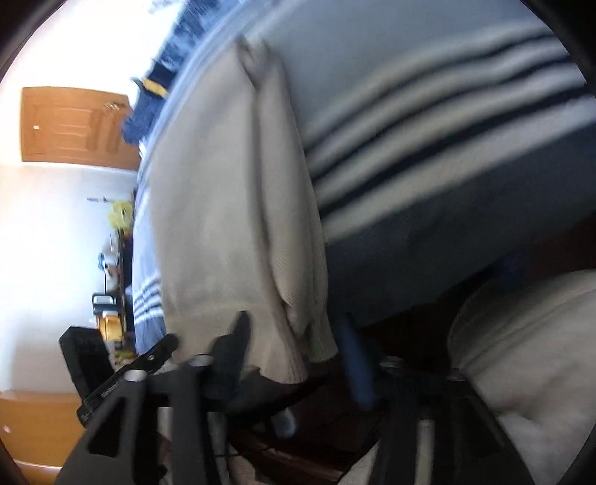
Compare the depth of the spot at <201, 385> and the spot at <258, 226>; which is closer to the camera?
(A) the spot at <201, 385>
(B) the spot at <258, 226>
(A) the spot at <201, 385>
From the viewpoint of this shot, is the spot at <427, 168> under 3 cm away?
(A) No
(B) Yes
(A) No
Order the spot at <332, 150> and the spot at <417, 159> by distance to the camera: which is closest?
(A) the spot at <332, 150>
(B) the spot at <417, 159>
(B) the spot at <417, 159>
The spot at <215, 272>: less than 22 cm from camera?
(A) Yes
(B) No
(A) Yes
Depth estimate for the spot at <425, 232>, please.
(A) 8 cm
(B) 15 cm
(A) 8 cm
